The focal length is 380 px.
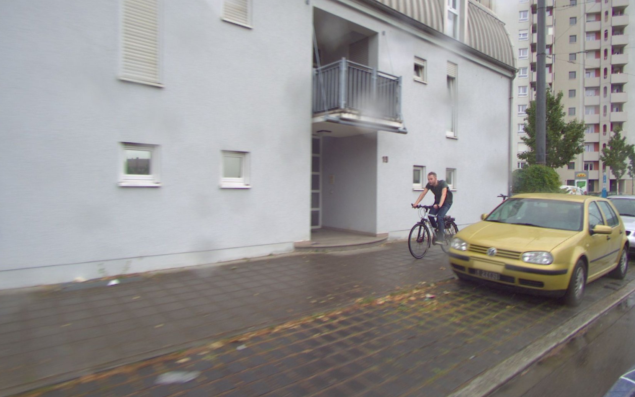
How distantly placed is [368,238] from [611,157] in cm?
2815

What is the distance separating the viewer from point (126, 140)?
234 inches

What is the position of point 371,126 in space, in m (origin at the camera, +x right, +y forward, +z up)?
(1.20, 8.29, 1.52)

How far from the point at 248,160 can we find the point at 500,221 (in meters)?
4.55

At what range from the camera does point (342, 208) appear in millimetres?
10583

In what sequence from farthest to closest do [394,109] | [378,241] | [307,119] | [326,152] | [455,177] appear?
[455,177]
[326,152]
[394,109]
[378,241]
[307,119]

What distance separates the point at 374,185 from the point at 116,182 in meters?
5.87

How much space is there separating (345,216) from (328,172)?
4.67 ft

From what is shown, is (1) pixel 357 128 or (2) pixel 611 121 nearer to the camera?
(1) pixel 357 128

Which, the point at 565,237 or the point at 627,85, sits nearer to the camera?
the point at 565,237

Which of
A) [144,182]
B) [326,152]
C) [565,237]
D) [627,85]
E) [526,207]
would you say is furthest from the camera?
[627,85]

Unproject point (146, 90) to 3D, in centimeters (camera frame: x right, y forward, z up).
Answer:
(-272, 608, 165)

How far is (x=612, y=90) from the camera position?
5238 cm

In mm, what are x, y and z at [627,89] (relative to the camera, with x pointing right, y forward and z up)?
(43997, 52404, 14940)

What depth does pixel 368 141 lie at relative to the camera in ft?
32.1

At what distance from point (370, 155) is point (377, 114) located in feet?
5.58

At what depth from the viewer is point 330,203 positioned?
11.0m

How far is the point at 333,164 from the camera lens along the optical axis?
10.9 m

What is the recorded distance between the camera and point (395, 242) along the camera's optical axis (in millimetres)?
9316

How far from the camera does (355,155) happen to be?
1015 centimetres

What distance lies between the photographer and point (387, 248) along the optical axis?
8.49 metres

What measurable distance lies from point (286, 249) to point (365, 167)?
3308mm

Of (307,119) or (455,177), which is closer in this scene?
(307,119)
